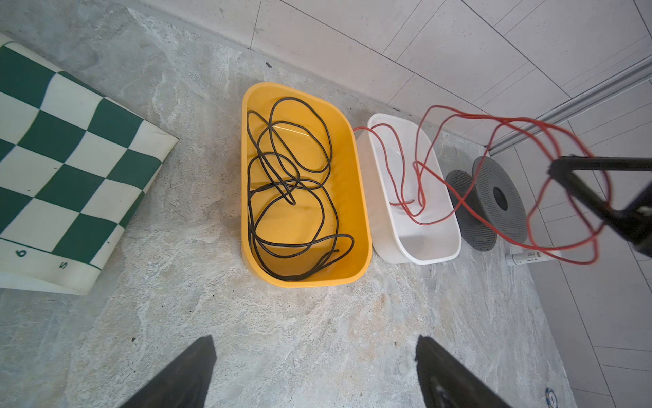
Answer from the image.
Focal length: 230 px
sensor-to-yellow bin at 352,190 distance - 13.0 inches
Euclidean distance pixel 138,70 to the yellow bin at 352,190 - 12.3 inches
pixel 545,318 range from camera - 23.0 inches
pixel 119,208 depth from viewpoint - 8.3 inches
